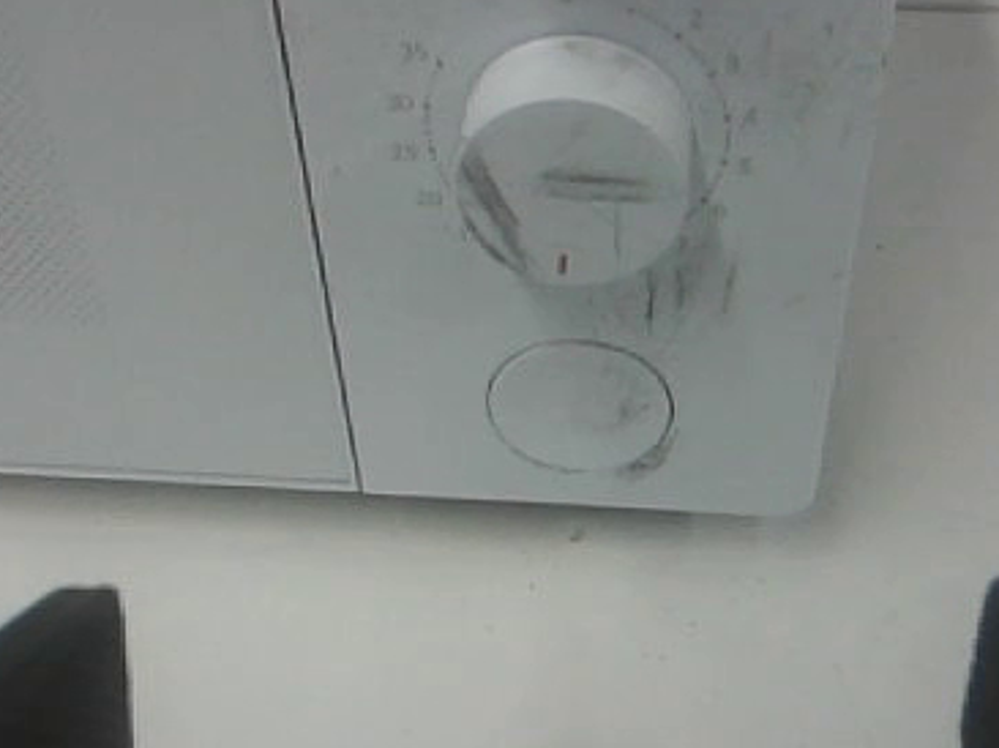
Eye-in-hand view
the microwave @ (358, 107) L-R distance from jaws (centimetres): left: 2.9
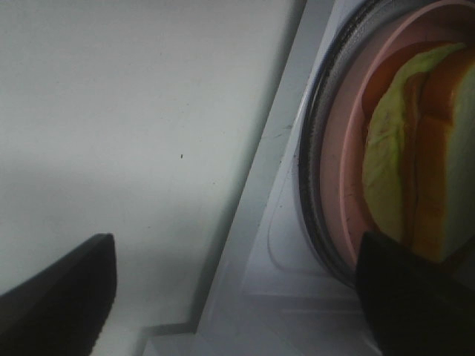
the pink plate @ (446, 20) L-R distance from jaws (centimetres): right: 14.6
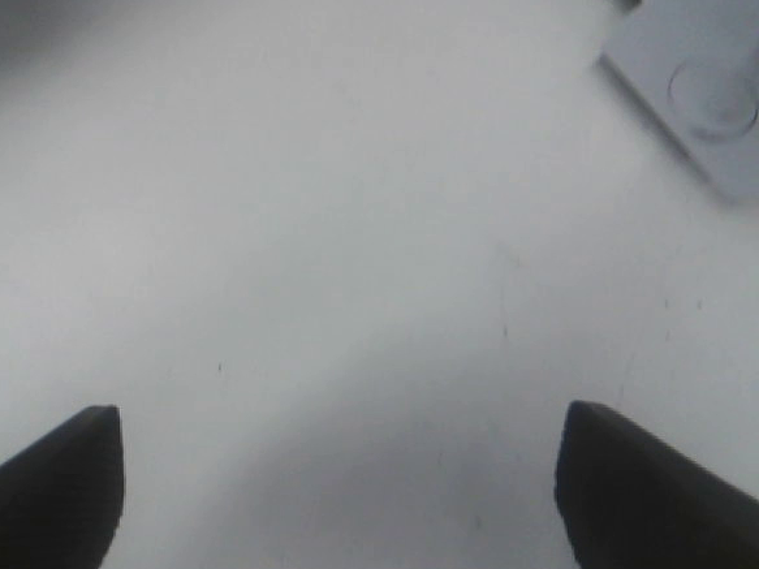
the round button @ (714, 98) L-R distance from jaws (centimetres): right: 15.0
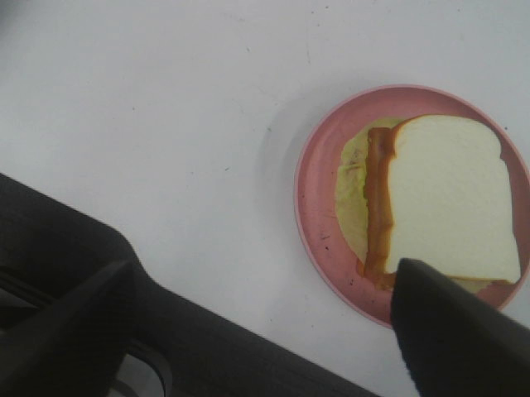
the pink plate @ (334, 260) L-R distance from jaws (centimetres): right: 6.3
